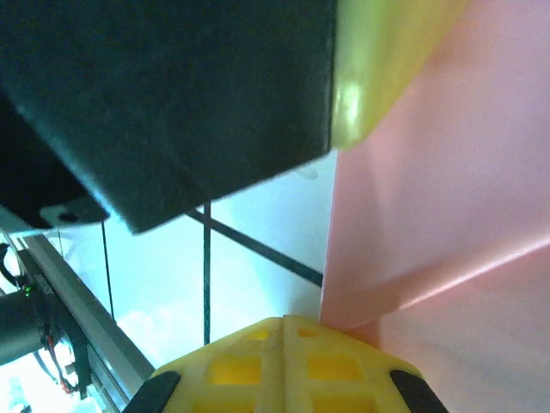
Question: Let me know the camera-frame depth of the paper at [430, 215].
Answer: 6.2 cm

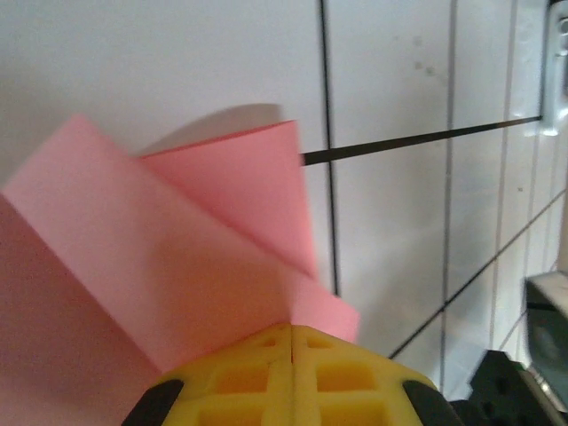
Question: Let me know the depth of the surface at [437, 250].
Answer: 19.0 cm

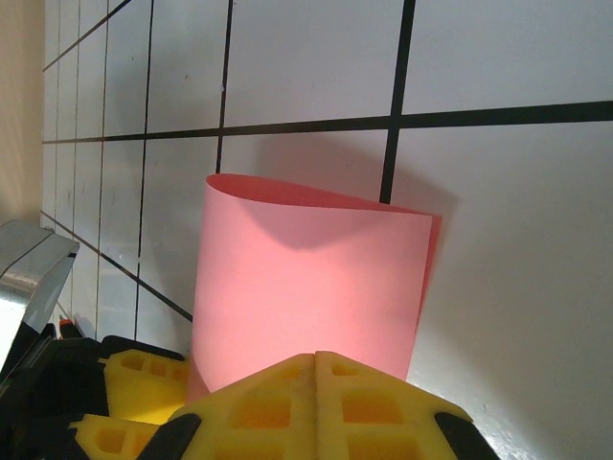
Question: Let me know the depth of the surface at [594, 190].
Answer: 7.7 cm

